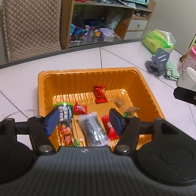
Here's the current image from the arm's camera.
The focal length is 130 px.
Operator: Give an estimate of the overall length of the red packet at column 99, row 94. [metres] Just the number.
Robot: 0.047
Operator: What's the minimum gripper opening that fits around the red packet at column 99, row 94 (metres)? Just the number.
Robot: 0.029
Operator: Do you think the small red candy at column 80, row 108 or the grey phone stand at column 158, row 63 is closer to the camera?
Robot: small red candy
